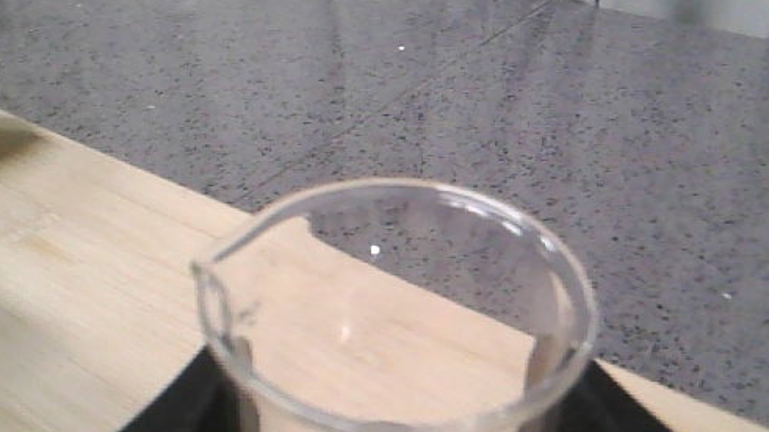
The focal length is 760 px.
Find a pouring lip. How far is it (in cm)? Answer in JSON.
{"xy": [558, 381], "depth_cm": 10.1}
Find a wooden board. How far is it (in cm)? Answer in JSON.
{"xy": [43, 291], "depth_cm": 22.6}
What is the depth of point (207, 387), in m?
0.096
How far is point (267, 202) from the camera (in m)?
0.304
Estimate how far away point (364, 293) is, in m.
0.124
